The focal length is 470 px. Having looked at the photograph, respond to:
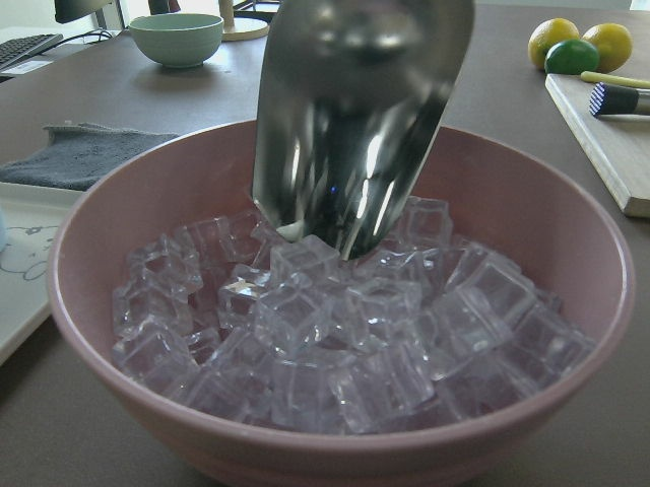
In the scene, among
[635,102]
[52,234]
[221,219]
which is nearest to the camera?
[221,219]

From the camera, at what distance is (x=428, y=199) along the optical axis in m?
0.25

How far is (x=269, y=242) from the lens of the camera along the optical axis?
0.765 feet

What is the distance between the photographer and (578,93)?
1.763 feet

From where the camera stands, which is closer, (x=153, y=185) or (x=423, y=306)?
(x=423, y=306)

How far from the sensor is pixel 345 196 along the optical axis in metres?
0.19

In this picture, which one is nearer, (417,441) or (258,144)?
(417,441)

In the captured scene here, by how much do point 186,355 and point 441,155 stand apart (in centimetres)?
15.9

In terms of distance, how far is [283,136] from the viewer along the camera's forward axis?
19.6 cm

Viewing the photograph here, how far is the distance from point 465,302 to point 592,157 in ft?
1.14

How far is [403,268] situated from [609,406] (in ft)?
0.40

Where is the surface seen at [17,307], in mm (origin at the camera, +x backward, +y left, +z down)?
(-274, 179, 36)

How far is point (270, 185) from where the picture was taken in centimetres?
20.5

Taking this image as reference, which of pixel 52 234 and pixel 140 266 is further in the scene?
pixel 52 234

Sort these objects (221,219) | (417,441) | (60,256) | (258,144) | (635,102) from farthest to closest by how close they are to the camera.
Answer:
(635,102), (221,219), (258,144), (60,256), (417,441)

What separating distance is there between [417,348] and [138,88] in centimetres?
58.3

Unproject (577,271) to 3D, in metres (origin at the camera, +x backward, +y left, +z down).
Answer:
(-0.184, -0.098, 0.010)

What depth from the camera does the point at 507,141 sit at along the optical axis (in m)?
0.47

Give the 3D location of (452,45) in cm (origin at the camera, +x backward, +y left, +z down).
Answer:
(-19.2, -5.1, -8.2)

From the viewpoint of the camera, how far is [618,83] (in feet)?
1.82

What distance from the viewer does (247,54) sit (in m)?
0.75

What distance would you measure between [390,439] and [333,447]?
12mm

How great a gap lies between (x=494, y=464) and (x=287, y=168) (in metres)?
0.13
